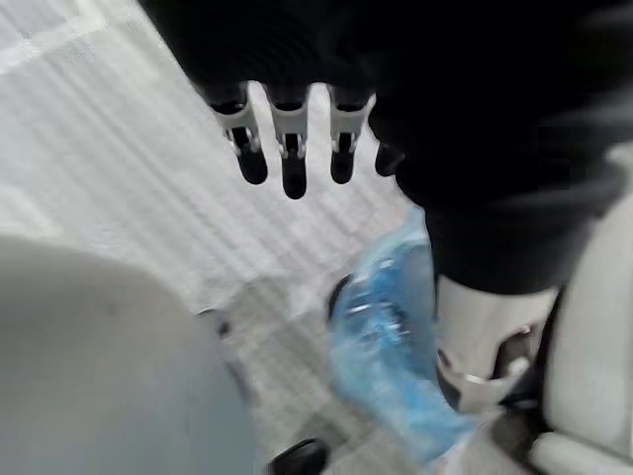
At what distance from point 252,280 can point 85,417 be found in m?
0.42

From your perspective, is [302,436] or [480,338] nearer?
[480,338]

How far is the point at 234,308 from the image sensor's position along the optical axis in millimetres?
524

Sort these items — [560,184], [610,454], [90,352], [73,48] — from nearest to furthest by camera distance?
1. [560,184]
2. [90,352]
3. [610,454]
4. [73,48]

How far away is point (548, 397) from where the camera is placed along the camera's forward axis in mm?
498

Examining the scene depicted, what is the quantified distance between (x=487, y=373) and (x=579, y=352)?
1.864 feet

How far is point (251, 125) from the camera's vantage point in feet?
0.47

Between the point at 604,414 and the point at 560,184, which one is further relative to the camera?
the point at 604,414

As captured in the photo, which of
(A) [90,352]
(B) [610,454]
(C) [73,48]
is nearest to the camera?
(A) [90,352]

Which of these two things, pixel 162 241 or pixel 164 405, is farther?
pixel 162 241

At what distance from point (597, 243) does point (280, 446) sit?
0.70 meters

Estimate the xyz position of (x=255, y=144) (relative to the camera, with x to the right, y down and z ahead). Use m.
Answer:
(-0.036, -0.053, 0.154)

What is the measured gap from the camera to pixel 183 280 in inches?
19.94

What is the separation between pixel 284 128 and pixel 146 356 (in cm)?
14.6

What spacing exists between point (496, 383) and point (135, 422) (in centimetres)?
15.3

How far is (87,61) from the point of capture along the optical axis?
540 mm

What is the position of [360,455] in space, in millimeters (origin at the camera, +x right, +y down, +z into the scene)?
(65, 383, 542)

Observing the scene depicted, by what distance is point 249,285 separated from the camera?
0.54m

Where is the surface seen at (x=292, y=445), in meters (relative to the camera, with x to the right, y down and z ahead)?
(-0.056, 0.343, 0.509)

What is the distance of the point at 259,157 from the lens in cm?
16.3

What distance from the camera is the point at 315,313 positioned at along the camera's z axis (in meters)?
0.57

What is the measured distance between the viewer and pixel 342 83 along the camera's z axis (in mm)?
70

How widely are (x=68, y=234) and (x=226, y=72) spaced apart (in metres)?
0.56
